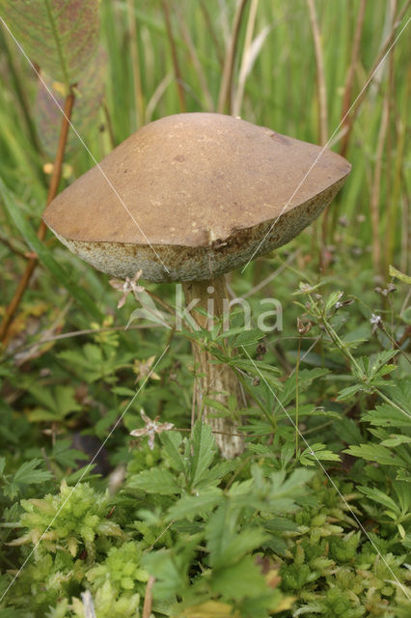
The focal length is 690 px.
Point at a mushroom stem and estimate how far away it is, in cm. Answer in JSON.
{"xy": [214, 372], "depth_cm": 23.6}
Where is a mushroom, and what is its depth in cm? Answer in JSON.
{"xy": [197, 217], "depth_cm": 18.4}
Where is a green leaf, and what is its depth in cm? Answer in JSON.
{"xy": [201, 452], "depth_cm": 18.3}
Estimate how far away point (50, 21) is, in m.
0.238
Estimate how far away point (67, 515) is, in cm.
20.1
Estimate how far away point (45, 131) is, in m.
0.286
